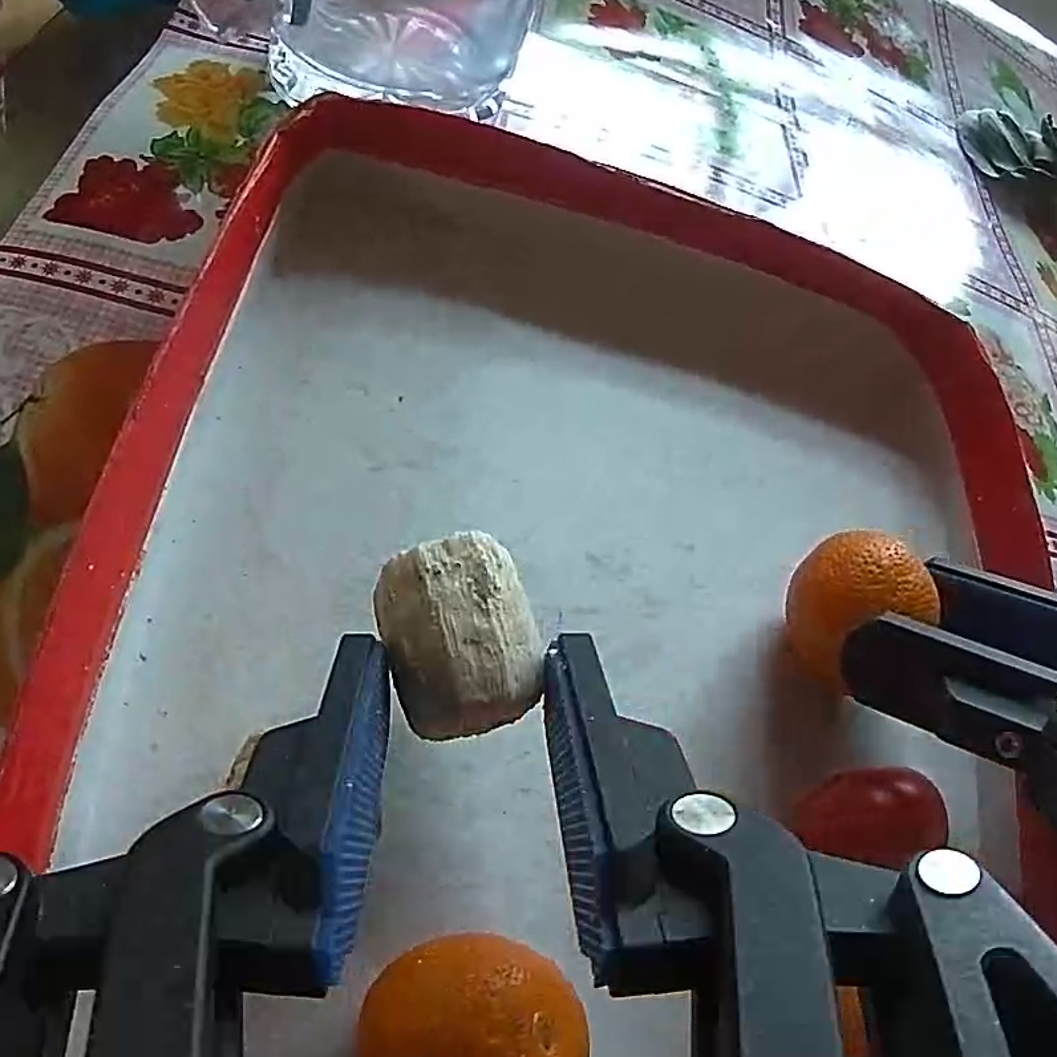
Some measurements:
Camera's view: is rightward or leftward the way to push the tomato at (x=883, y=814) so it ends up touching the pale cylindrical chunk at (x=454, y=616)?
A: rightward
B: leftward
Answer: B: leftward
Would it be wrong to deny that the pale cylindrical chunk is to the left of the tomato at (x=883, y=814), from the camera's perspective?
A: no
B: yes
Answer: B: yes
